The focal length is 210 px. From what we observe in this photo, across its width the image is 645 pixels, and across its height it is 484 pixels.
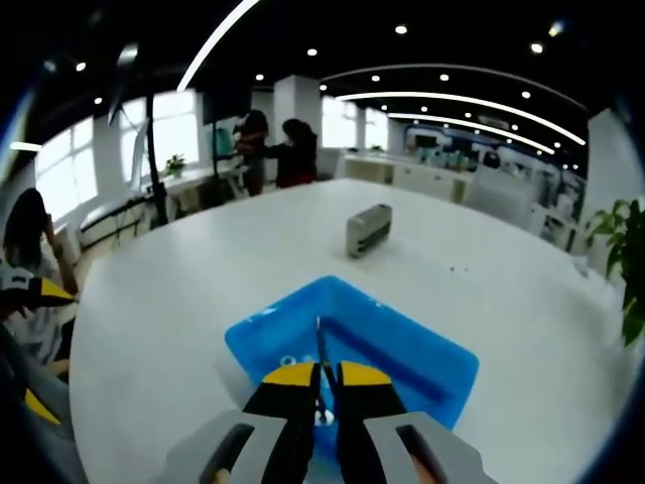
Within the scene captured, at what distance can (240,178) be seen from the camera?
2145 mm

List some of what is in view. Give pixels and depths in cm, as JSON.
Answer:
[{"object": "container", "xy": [403, 354], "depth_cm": 17.0}]

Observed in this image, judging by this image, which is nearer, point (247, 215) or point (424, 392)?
point (424, 392)

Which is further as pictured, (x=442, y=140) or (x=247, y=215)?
(x=442, y=140)

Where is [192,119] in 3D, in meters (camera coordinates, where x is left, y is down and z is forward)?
(2.485, -2.568, 2.815)

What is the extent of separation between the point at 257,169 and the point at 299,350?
2.40 meters

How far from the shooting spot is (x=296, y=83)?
2.65 m

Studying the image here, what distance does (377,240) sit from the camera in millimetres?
373

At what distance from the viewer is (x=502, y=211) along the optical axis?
947 mm

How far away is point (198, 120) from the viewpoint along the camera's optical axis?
2.90 m

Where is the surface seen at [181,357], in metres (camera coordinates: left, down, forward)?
(0.152, 0.107, 0.170)

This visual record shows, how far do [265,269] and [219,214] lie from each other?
367 millimetres

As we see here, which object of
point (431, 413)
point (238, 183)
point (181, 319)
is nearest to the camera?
point (431, 413)

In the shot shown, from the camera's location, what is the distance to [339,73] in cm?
271.7

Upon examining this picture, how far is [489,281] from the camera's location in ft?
0.95

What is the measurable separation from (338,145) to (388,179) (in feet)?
6.96

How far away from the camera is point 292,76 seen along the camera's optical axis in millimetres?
2567

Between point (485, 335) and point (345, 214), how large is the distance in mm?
434
